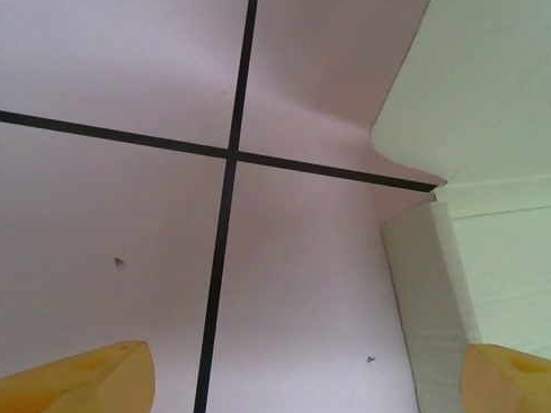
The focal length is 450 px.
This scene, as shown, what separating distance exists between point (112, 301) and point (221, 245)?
3.9 cm

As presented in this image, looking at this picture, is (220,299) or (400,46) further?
(400,46)

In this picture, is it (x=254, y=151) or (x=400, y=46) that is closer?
(x=254, y=151)

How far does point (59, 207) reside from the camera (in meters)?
0.151

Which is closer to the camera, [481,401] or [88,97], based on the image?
[481,401]

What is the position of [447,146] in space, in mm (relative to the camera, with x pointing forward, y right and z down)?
(126, 50, -17)

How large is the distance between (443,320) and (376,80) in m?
0.105

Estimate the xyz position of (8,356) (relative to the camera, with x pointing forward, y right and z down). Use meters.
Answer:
(0.138, -0.080, 0.045)

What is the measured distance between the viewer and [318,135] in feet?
0.581

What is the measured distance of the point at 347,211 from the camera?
6.76 inches

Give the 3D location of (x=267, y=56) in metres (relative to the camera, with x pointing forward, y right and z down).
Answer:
(0.181, -0.003, -0.061)

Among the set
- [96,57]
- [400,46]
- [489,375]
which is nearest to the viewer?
[489,375]

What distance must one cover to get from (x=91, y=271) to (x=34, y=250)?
0.062 feet

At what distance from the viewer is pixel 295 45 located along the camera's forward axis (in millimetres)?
185

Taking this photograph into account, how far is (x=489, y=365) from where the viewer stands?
0.080 m

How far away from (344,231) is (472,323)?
0.192 feet

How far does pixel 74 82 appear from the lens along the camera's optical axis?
16.2cm

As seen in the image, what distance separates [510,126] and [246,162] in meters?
0.091

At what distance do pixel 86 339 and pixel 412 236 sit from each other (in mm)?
111

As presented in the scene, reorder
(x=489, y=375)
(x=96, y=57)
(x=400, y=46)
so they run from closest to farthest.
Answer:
1. (x=489, y=375)
2. (x=96, y=57)
3. (x=400, y=46)

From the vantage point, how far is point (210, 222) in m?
0.160

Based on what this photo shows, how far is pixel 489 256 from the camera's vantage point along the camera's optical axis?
180 mm

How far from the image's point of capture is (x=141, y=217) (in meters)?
0.155
